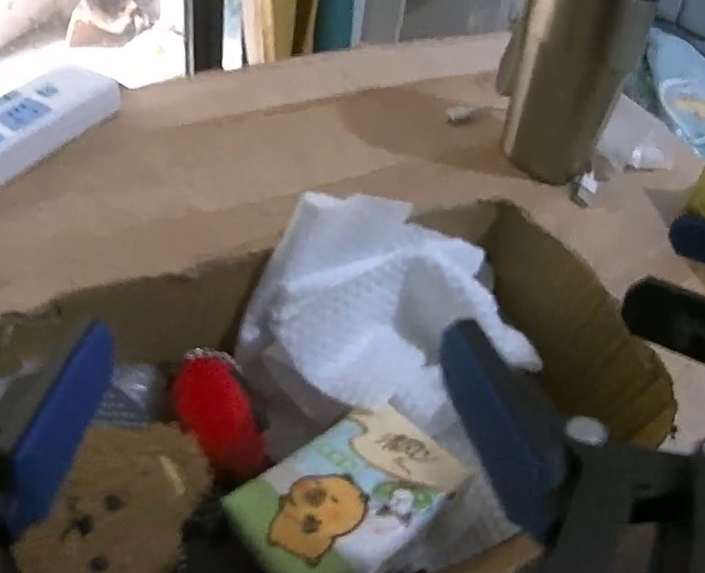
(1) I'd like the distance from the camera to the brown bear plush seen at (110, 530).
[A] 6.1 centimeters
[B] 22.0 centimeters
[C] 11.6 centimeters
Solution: [C] 11.6 centimeters
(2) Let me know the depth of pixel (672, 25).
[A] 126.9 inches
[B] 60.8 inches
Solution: [B] 60.8 inches
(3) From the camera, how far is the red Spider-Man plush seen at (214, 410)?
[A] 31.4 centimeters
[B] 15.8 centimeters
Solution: [B] 15.8 centimeters
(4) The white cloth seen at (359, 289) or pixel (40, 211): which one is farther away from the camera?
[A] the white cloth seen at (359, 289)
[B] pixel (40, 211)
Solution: [B] pixel (40, 211)
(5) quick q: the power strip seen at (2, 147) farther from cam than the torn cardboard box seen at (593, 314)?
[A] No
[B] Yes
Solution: [B] Yes
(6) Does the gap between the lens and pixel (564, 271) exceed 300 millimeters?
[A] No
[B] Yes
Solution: [A] No
